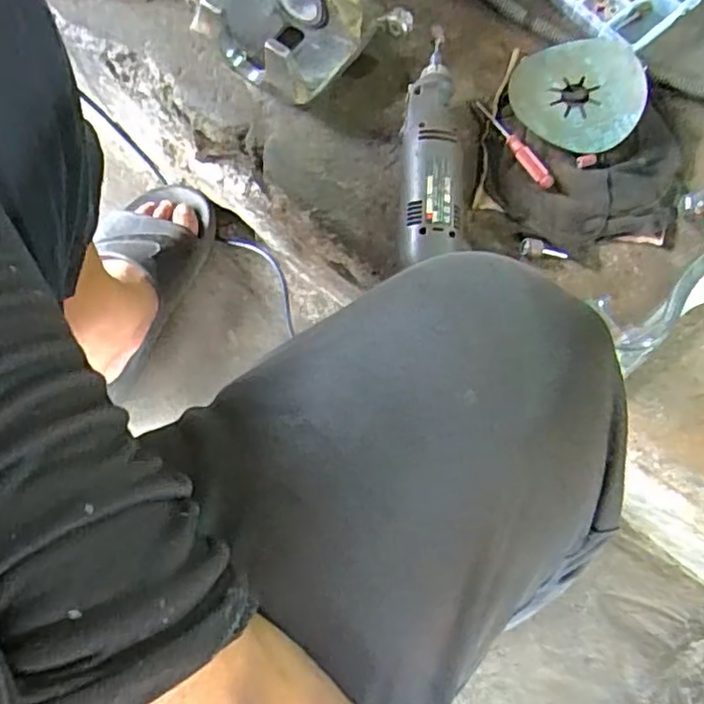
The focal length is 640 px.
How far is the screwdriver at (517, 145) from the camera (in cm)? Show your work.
Edges: (480, 101), (550, 188)
True size across the line of sight ≈ 9.1 cm
Size in the image = sqrt((550 - 480)^2 + (188 - 101)^2) = 112 px
Distance from the camera = focal length * true size / size in the image = 640 * 9.1 / 112 = 52.0 cm
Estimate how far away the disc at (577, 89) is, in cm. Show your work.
Edges: (507, 94), (648, 94)
True size across the line of sight ≈ 11.8 cm
Size in the image = 648 - 507 = 141 px
Distance from the camera = focal length * true size / size in the image = 640 * 11.8 / 141 = 53.6 cm
